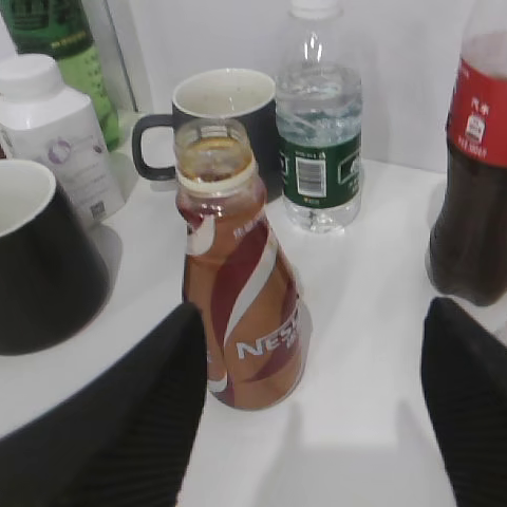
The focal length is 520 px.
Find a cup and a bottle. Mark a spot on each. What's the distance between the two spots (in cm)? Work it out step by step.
Cup: at (42, 269), depth ≈ 27.6 cm
Bottle: at (317, 78), depth ≈ 31.9 cm
Offset in the image plane ≈ 18.4 cm
Depth offset = 31.9 − 27.6 = 4.3 cm
Distance = √(offset in the image plane² + depth offset²) = √(18.4² + 4.3²) = 18.9 cm
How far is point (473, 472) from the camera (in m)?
0.09
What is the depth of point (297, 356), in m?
0.26
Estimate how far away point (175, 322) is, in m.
0.11
